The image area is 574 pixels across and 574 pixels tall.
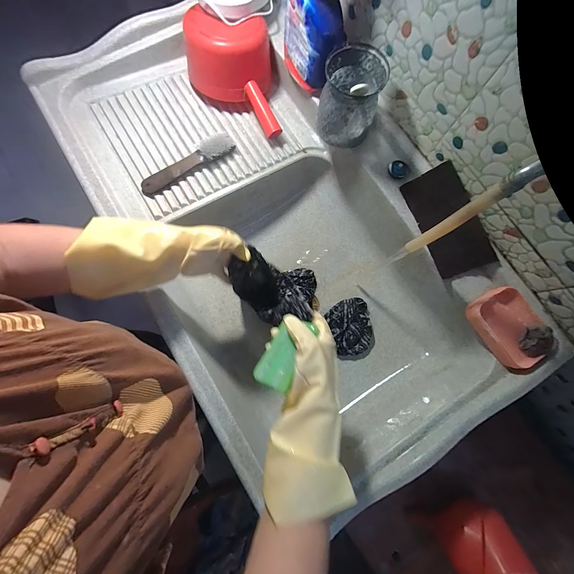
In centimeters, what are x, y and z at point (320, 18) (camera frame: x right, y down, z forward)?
(5.5, -42.8, 41.9)

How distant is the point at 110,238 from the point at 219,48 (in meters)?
0.421

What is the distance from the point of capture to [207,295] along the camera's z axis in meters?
0.643

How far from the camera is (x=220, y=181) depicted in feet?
1.857

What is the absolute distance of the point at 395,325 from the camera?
0.648m

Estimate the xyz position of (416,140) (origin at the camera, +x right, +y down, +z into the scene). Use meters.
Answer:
(0.239, -0.268, 0.484)

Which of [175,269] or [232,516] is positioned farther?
[232,516]

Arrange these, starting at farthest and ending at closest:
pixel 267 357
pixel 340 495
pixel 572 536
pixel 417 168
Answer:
pixel 572 536
pixel 417 168
pixel 267 357
pixel 340 495

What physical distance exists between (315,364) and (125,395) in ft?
0.675

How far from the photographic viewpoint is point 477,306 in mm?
444

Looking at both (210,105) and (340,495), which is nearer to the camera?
(340,495)

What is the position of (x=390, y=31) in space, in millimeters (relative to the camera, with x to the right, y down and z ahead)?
(163, -400, 410)

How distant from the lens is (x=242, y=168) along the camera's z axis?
1.912 ft

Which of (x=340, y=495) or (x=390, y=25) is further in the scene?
(x=390, y=25)

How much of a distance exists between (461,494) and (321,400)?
0.442 metres

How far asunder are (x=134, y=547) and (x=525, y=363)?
546 millimetres

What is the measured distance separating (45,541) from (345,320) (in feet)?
1.771

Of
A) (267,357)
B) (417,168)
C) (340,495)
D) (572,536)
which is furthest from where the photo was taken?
(572,536)

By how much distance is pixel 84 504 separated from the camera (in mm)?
183

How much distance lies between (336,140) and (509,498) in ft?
2.602

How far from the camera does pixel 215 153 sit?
560mm

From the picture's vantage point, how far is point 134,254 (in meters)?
0.377

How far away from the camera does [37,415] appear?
0.190 m
